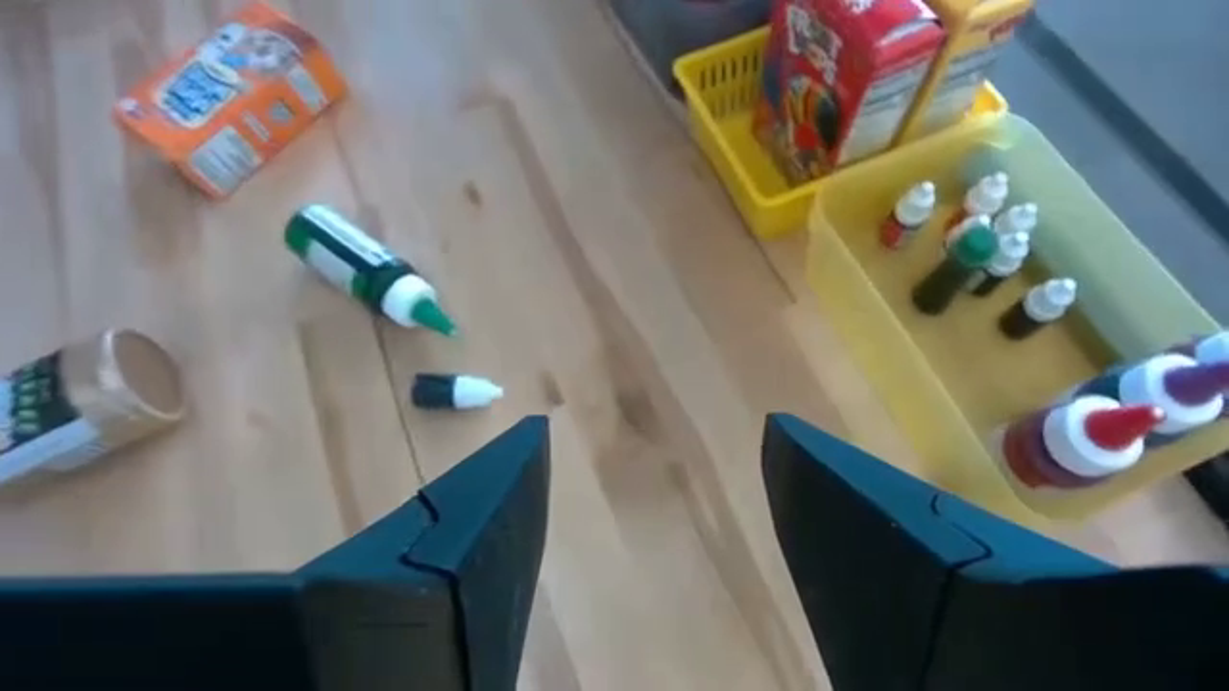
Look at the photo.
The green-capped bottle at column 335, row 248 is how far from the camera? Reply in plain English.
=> The depth is 34.9 centimeters.
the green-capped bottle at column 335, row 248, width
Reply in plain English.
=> It's about 3.2 centimeters across.
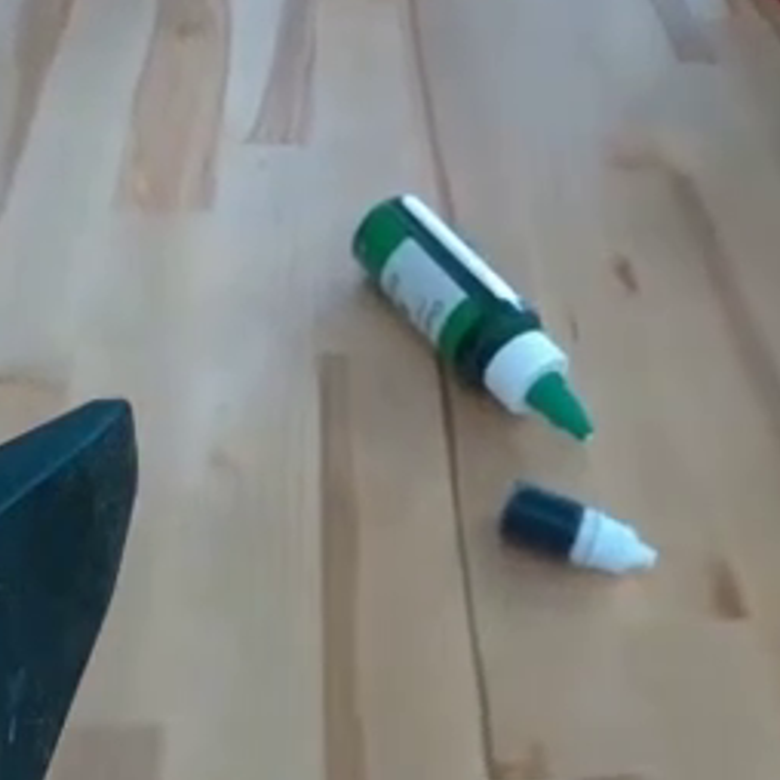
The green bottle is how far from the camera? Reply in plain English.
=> The depth is 34.6 centimeters.
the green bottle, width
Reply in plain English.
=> It's about 3.3 centimeters across.
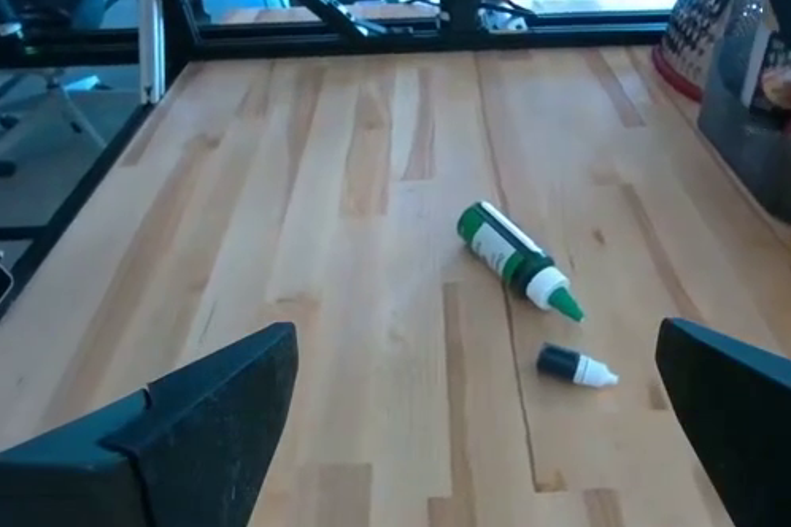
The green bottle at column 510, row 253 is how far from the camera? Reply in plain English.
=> The depth is 35.9 centimeters.
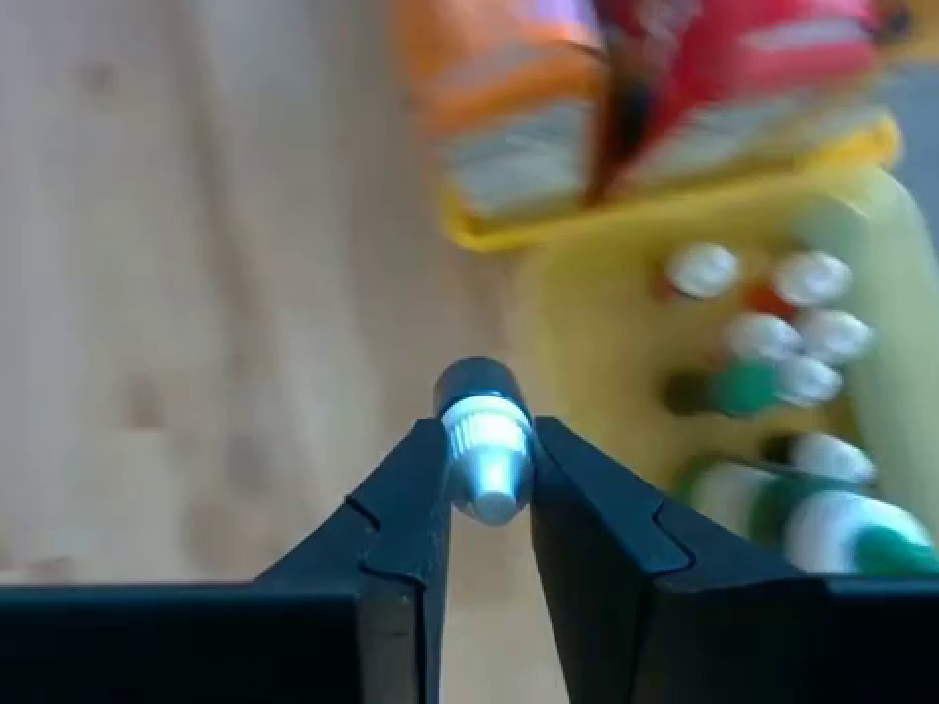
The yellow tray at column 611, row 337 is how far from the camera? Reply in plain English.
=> The depth is 26.4 centimeters.
